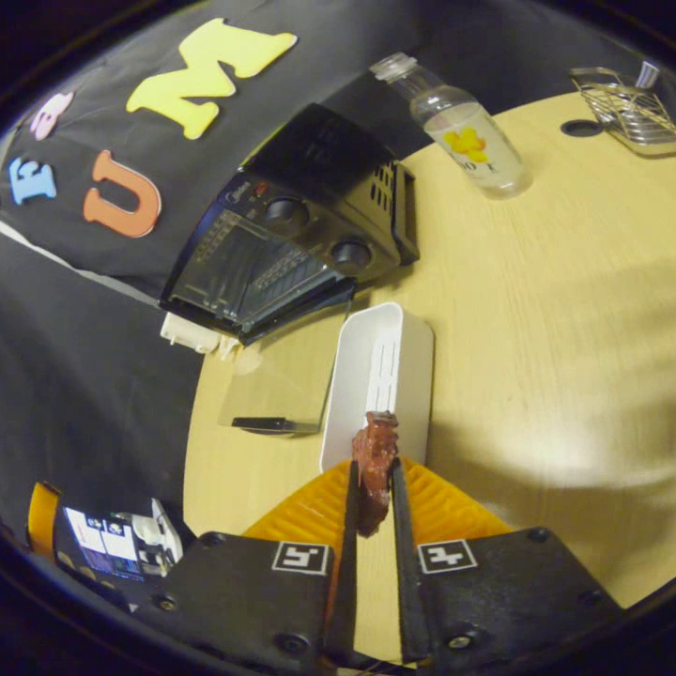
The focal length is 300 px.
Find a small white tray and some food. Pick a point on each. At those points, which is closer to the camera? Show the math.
Small white tray: pixel (381, 381), depth ≈ 26.0 cm
Food: pixel (373, 447), depth ≈ 13.4 cm
Depths: 13.4 < 26.0
Closer: food
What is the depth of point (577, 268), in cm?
18.6
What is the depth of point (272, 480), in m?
0.347
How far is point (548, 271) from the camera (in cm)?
20.5
